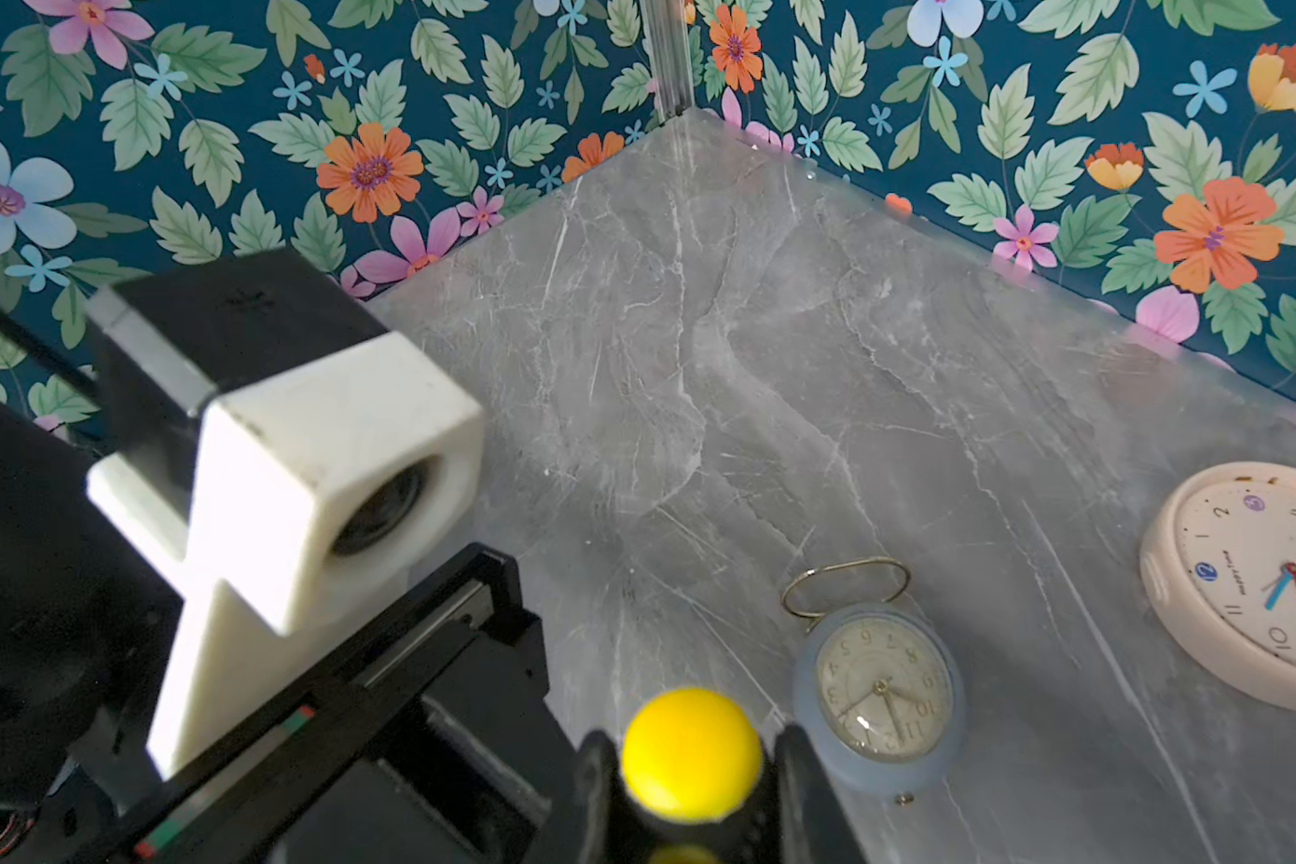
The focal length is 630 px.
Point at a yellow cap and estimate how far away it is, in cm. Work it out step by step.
Location: (693, 758)
Opposite edges: (629, 725), (753, 787)
Size in pixels = √((753 − 629)² + (787 − 725)²) = 139 px
Real size ≈ 1.7 cm
Depth = focal length × real size ÷ size in pixels = 630 × 1.7 ÷ 139 = 7.7 cm
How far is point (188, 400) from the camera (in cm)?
8.2
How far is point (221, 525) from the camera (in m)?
0.09
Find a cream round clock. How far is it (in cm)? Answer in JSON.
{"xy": [1290, 582], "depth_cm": 33.5}
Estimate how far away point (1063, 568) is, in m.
0.39
